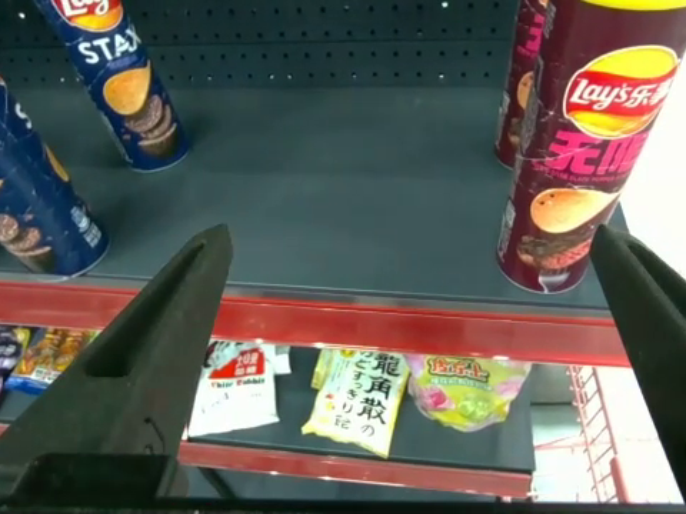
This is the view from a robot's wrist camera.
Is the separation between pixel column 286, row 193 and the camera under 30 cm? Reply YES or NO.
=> NO.
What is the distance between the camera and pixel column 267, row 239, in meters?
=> About 0.392 m.
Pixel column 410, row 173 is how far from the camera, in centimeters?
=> About 43.0 cm.
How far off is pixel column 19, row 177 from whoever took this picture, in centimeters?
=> About 33.1 cm.
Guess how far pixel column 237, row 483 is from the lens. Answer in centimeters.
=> About 103.4 cm.
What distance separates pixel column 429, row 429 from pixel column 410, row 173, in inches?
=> About 16.4 in.
